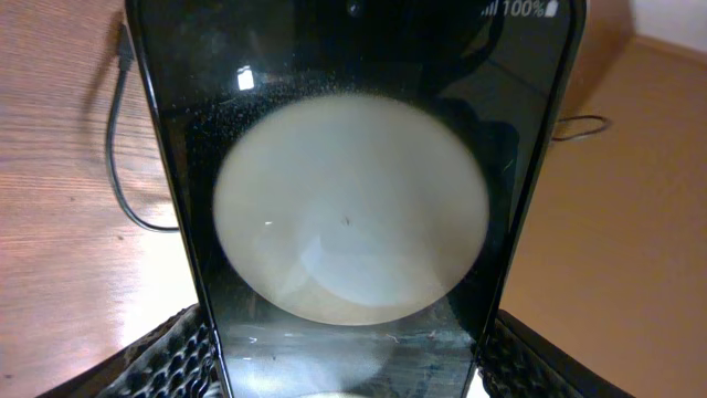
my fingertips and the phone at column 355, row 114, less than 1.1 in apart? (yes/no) No.
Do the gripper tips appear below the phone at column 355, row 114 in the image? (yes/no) Yes.
